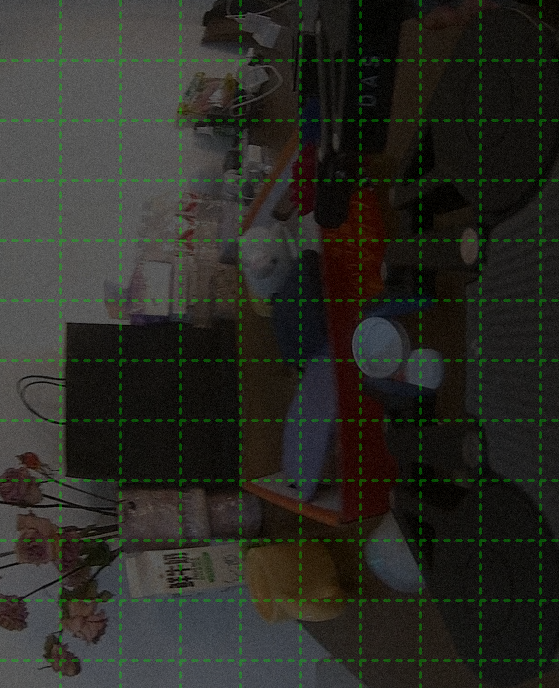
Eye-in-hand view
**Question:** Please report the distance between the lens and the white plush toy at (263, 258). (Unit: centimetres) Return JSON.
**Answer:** {"value_cm": 33.2}

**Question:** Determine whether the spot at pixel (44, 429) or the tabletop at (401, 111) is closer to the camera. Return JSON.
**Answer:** {"value": "tabletop at (401, 111)"}

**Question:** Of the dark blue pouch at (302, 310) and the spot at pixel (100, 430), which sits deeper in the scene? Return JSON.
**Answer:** {"value": "spot at pixel (100, 430)"}

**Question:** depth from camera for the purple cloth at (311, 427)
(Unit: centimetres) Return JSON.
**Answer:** {"value_cm": 28.4}

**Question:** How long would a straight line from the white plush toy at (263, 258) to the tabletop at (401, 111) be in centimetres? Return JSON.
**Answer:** {"value_cm": 19.8}

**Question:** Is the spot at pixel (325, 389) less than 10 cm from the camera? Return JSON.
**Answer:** {"value": false}

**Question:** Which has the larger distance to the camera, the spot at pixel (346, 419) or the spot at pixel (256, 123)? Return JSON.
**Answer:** {"value": "spot at pixel (256, 123)"}

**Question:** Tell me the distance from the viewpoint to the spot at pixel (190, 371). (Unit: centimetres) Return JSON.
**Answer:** {"value_cm": 55.2}

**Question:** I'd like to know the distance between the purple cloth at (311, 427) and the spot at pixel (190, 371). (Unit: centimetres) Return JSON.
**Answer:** {"value_cm": 32.0}

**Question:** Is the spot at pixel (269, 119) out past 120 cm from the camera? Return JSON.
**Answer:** {"value": false}

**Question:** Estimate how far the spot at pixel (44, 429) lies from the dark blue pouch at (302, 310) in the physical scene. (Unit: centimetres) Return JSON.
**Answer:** {"value_cm": 56.3}

